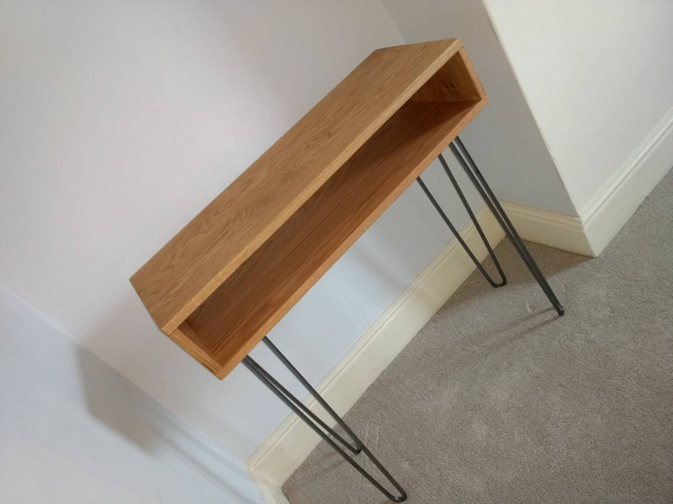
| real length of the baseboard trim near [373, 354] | 4.1 ft |
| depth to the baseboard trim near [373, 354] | 10.7 ft |
